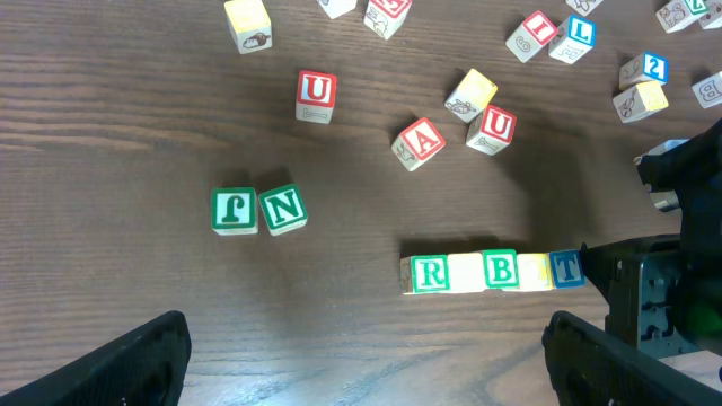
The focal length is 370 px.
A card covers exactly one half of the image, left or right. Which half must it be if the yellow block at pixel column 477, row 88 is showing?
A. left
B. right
A
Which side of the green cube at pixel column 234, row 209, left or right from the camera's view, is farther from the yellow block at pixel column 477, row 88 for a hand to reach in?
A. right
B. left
B
